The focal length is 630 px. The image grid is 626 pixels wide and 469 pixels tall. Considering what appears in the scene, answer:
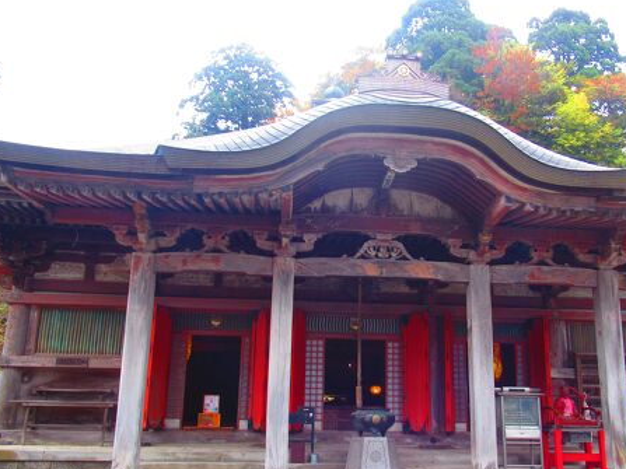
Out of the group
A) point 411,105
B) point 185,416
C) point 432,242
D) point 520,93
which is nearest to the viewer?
point 411,105

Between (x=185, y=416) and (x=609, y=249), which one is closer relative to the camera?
(x=609, y=249)

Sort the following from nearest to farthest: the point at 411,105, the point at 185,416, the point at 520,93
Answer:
the point at 411,105, the point at 185,416, the point at 520,93

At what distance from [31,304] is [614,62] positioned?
38809 mm

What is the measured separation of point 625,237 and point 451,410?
4271mm

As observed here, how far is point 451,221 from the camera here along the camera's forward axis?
910 cm

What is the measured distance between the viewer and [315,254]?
35.1 feet

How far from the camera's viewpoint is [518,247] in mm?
10873

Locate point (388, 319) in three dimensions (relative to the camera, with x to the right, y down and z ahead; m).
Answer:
(1.43, 1.62, 11.86)

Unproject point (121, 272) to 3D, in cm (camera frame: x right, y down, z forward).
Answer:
(-327, 65, 1109)

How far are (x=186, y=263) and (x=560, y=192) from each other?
5.04 meters

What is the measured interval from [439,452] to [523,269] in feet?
10.6

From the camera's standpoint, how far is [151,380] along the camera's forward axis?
10.7 m

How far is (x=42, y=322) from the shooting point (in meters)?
10.8

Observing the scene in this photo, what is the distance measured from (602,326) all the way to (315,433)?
211 inches

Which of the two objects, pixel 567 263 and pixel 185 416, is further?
pixel 185 416

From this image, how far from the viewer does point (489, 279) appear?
8.77 metres

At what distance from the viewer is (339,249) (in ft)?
35.3

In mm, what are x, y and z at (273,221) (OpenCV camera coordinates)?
(-532, -171, 8803)

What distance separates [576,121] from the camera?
1057 inches

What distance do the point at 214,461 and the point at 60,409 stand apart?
3.10 metres

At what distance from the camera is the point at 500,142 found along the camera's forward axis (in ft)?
25.5

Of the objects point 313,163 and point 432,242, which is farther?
point 432,242
